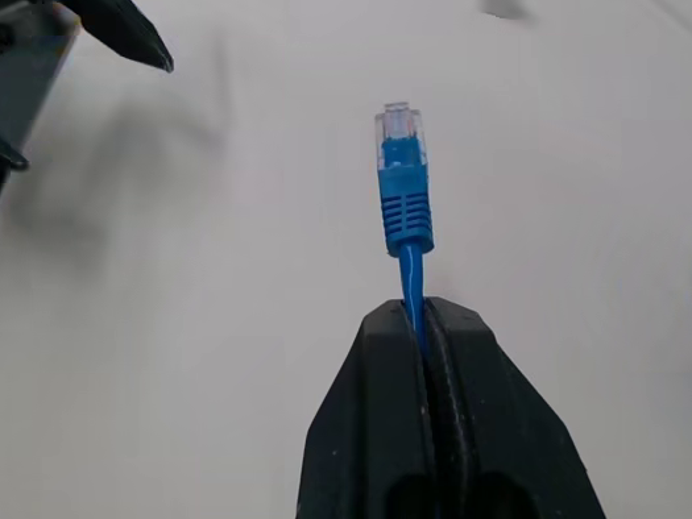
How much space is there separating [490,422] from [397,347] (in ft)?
0.057

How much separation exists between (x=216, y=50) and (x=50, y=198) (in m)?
0.130

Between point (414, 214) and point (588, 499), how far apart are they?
6.9 centimetres

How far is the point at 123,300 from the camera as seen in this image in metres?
0.213

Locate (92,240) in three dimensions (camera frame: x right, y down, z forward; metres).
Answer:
(-0.113, -0.008, 0.235)

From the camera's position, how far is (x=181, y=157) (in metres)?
0.264

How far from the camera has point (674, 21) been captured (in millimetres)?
304

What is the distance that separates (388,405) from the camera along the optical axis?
66mm

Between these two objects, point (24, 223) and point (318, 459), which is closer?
point (318, 459)

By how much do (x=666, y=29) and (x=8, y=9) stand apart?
340 millimetres

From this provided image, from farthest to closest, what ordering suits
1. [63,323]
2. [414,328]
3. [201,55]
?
1. [201,55]
2. [63,323]
3. [414,328]

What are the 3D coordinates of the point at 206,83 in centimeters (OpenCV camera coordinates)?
(-7.9, -10.0, 29.7)

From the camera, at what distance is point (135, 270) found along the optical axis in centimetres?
22.2

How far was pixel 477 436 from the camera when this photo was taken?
0.201 feet

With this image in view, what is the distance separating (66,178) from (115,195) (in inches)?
1.24

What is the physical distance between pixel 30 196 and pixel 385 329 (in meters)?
0.241

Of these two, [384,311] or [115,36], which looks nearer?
[384,311]

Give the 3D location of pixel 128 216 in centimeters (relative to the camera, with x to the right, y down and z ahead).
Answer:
(-10.0, -2.0, 24.2)

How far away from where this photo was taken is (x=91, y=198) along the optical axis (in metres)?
0.252

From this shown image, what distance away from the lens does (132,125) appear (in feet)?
0.924

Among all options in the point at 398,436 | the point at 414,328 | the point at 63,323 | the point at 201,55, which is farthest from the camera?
the point at 201,55

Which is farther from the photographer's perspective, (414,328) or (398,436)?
(414,328)

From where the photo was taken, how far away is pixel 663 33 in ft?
0.976
